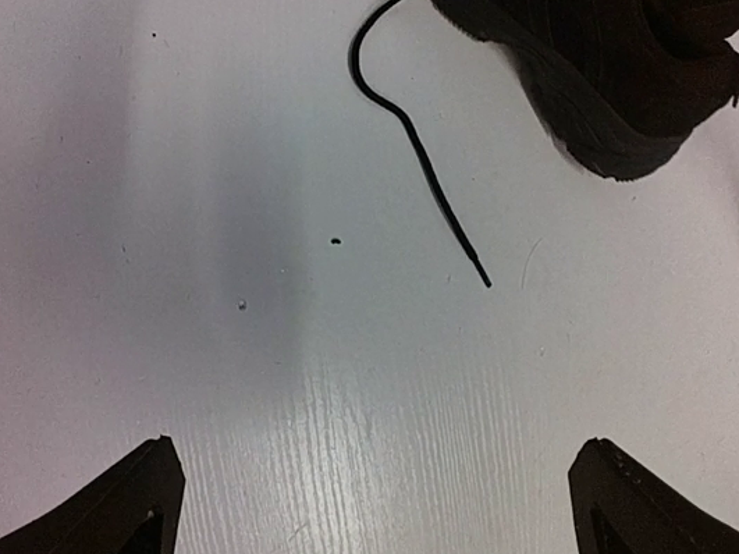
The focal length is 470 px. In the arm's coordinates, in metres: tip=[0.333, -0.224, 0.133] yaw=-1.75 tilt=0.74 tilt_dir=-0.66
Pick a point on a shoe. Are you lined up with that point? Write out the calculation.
Shoe: at (575, 29)
Going straight down, the gripper lands at: (275, 387)
Offset right in the image ≈ 0.156 m
Offset up in the image ≈ 0.202 m
Image right, in the arm's axes = (cos(yaw), sin(yaw)) = (cos(-1.75), sin(-1.75)) = (-0.178, -0.984)
Image up, in the arm's axes = (-sin(yaw), cos(yaw)) = (0.984, -0.178)
Move = offset right × image right + offset up × image up = 0.156 × (-0.178, -0.984) + 0.202 × (0.984, -0.178) = (0.171, -0.189) m
Goal = tip + move = (0.333, -0.224) + (0.171, -0.189) = (0.504, -0.413) m
Distance to move = √(0.171² + (-0.189)²) = 0.255 m
Lined up (within 0.02 m)? 0.255 ≥ 0.02, so no
